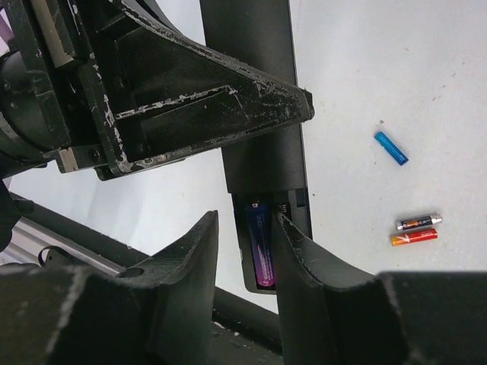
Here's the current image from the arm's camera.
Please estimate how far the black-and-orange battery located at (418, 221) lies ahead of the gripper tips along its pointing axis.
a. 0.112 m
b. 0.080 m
b
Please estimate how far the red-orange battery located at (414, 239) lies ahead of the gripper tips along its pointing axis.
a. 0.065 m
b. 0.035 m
a
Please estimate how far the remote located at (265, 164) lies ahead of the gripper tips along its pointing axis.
0.011 m
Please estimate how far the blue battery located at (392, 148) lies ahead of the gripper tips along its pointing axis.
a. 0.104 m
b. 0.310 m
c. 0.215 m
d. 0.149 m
d
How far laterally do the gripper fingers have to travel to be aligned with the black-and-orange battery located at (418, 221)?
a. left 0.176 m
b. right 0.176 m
b
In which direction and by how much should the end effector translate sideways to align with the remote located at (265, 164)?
Right 0.009 m
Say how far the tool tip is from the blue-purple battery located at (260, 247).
0.017 m
